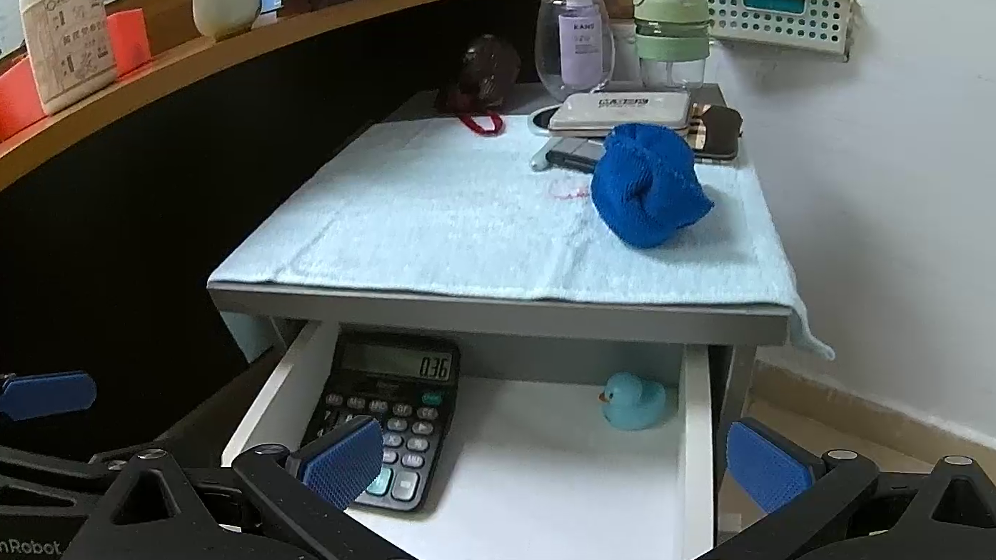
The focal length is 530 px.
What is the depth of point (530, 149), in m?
0.467
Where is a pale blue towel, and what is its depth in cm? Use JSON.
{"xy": [421, 207], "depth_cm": 39.5}
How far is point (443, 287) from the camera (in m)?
0.310
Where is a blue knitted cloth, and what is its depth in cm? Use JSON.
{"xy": [647, 193], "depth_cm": 29.8}
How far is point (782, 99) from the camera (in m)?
0.673
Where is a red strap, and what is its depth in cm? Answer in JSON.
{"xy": [469, 120], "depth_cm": 54.1}
